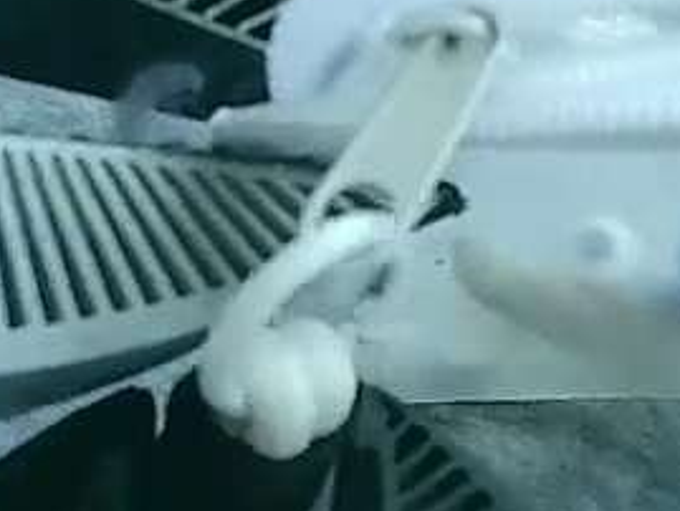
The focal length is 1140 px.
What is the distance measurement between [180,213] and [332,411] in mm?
30

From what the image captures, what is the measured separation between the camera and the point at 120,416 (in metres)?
0.120

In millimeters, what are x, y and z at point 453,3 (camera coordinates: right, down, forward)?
(12, -28, 125)

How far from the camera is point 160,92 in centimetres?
14.7

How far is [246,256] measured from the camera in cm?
13.5

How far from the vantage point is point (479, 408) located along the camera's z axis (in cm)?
29.5

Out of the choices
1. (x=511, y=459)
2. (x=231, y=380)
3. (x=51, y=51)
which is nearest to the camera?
(x=231, y=380)

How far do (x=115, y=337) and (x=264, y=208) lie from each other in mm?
29

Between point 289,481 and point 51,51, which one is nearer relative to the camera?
point 289,481

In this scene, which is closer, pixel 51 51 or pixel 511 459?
pixel 51 51

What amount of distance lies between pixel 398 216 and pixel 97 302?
34 mm

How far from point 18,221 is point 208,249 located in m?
0.024

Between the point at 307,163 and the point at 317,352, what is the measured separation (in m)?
0.034

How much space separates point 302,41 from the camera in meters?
0.134

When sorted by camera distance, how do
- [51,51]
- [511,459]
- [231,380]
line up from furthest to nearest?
1. [511,459]
2. [51,51]
3. [231,380]

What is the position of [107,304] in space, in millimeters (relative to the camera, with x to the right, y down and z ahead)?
(-25, 5, 121)

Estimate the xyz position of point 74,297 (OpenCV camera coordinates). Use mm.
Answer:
(-28, 4, 118)

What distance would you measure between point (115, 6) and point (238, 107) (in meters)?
0.023

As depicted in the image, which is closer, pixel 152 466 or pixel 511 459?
pixel 152 466

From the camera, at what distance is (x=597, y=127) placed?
0.125 m

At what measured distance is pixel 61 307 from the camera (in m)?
0.116

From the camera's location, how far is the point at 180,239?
0.131 meters

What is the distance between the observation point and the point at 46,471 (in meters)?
0.111
